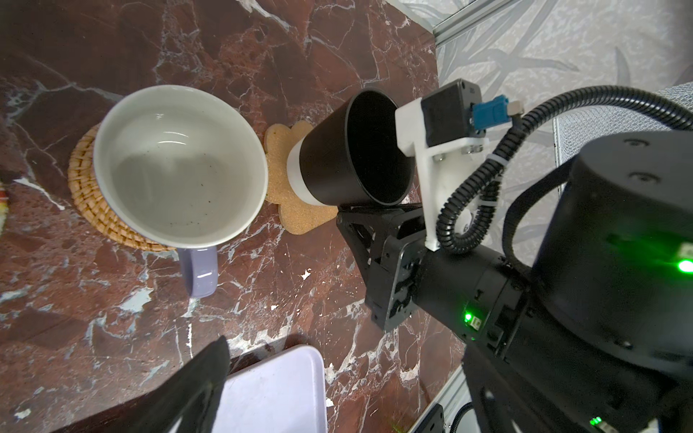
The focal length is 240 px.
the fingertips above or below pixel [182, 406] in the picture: Above.
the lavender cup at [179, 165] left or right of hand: Left.
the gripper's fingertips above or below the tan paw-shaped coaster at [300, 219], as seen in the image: Below.
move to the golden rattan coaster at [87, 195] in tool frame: Left: 18.1 centimetres, up: 2.2 centimetres, forward: 10.2 centimetres.
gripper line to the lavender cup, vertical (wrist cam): Up: 3.0 centimetres.
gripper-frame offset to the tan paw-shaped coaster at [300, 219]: Left: 5.1 centimetres, down: 4.6 centimetres, forward: 19.6 centimetres.
